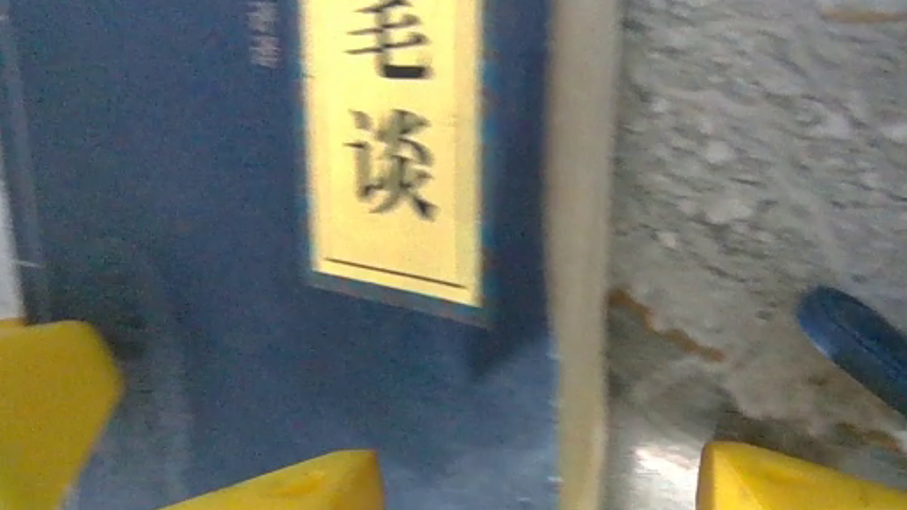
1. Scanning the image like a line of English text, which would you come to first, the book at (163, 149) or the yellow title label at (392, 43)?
The book.
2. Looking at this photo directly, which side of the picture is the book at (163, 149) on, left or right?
Left.
